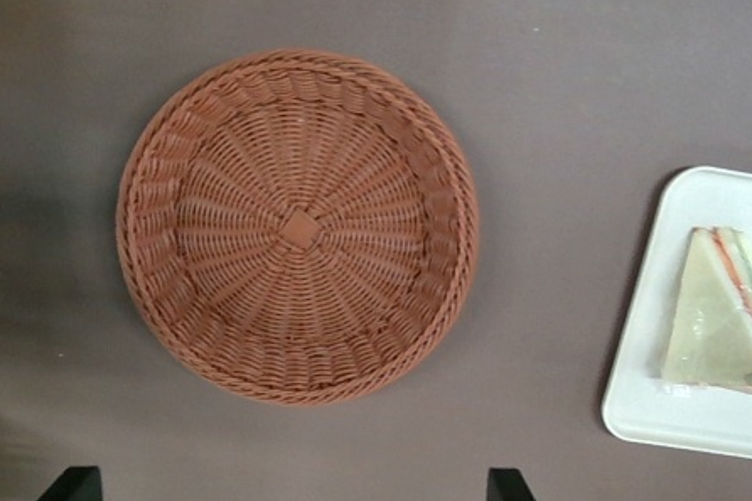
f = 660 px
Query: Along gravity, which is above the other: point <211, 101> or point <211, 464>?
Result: point <211, 101>
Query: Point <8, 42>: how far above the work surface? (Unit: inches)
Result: 0.0 inches
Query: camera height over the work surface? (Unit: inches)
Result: 22.6 inches
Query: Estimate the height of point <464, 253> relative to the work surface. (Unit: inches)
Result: 2.3 inches
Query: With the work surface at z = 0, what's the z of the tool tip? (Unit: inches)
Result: 16.9 inches
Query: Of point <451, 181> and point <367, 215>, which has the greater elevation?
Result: point <451, 181>
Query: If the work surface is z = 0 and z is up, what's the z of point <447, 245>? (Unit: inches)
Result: 1.7 inches
